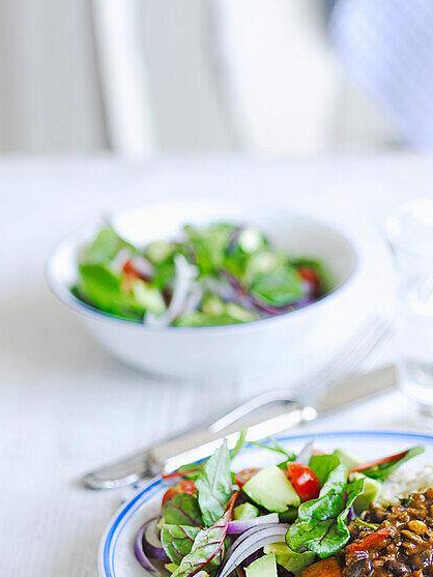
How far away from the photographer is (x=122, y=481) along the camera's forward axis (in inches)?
33.6

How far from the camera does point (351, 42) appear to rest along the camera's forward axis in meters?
1.79

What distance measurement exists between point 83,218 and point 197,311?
1.26 ft

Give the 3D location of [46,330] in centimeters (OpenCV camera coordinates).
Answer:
(-16, 4, 112)

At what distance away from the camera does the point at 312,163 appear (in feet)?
4.92

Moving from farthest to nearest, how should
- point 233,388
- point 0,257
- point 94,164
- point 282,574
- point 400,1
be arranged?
point 400,1 → point 94,164 → point 0,257 → point 233,388 → point 282,574

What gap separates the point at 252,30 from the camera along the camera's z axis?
1.77 meters

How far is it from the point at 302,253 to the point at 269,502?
1.57ft

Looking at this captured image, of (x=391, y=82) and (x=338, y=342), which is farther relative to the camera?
(x=391, y=82)

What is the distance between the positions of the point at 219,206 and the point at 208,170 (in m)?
0.31

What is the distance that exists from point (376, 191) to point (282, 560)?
31.7 inches

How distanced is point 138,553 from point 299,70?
1.22 metres

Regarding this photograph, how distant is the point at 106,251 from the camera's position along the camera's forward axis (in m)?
1.09

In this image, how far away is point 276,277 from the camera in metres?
1.04

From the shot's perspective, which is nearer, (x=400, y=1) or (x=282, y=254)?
(x=282, y=254)

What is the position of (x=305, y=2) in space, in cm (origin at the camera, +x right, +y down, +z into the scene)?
(13, -43, 182)

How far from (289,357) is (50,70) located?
1758mm

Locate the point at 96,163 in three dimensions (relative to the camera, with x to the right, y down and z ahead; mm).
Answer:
(-152, -159, 1533)

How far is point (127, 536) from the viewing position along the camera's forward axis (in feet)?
2.39

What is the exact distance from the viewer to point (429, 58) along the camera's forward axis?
189 centimetres

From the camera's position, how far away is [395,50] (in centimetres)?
189

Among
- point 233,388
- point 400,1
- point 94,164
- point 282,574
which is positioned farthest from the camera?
point 400,1

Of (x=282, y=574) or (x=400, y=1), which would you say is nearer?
(x=282, y=574)
